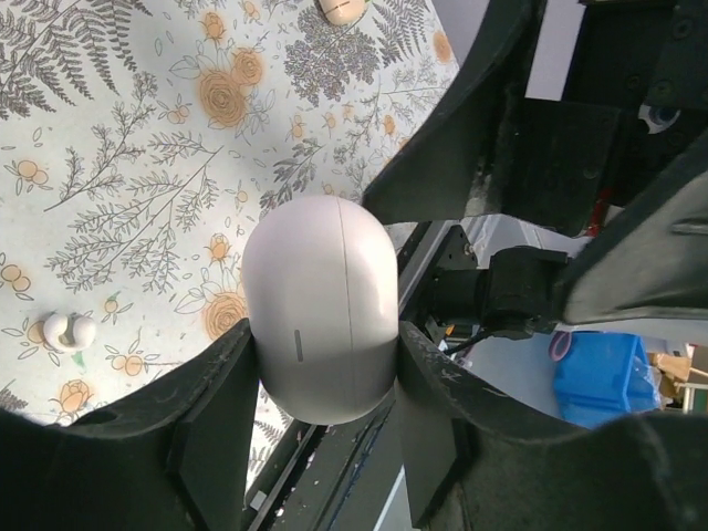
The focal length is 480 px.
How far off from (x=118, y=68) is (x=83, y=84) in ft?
0.09

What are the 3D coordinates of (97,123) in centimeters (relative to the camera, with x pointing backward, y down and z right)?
(-29.7, -9.1, -16.4)

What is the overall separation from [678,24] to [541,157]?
59 mm

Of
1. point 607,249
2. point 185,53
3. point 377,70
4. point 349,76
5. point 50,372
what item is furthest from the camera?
point 377,70

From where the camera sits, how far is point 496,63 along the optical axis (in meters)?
0.18

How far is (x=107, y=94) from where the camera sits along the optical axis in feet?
0.99

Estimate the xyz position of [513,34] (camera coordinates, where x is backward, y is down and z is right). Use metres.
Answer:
(-0.179, -0.085, 0.059)

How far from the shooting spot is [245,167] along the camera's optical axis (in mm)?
381

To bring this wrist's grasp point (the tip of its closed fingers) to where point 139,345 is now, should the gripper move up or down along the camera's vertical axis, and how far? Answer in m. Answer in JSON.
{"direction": "down", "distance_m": 0.033}

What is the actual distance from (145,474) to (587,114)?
18.5 centimetres

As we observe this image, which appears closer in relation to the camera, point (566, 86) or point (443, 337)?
point (566, 86)

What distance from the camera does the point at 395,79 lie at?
540mm

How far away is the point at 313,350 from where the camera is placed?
0.384 feet

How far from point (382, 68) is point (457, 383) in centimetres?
49.4

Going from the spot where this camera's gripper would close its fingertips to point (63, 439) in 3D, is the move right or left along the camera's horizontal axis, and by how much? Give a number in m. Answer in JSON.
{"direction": "left", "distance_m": 0.017}

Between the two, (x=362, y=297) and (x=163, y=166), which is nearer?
(x=362, y=297)

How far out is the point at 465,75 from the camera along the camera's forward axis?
182mm

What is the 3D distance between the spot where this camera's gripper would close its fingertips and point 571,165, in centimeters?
11.6

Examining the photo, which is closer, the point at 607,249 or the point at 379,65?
the point at 607,249

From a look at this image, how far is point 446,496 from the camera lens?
0.261ft

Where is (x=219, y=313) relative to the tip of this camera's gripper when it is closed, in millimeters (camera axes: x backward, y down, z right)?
(-207, 16, -93)

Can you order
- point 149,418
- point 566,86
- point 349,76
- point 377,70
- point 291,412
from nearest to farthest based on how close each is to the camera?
point 149,418
point 291,412
point 566,86
point 349,76
point 377,70

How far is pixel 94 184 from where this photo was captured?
29.3 cm

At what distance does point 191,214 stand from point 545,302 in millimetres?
323

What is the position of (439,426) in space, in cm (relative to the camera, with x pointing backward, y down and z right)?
(-8.5, 2.9, 1.5)

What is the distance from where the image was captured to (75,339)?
0.900 ft

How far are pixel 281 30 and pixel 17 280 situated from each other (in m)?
0.30
